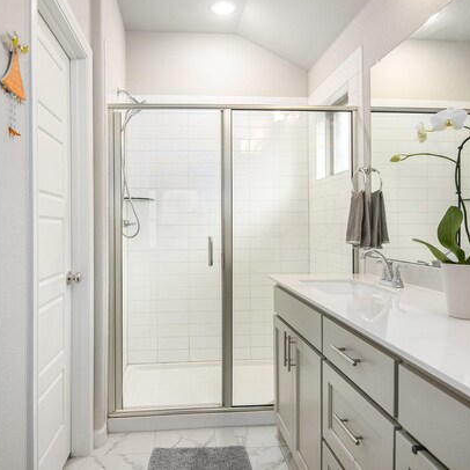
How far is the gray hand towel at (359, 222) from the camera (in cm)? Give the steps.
Opposite edges: (358, 191), (357, 247)
True span ≈ 30.6 cm
Span in the image = √((358 − 357)² + (247 − 191)²) = 56 px
Focal length ≈ 370 px
Depth = focal length × true span ÷ span in the image = 370 × 30.6 ÷ 56 = 202.2 cm
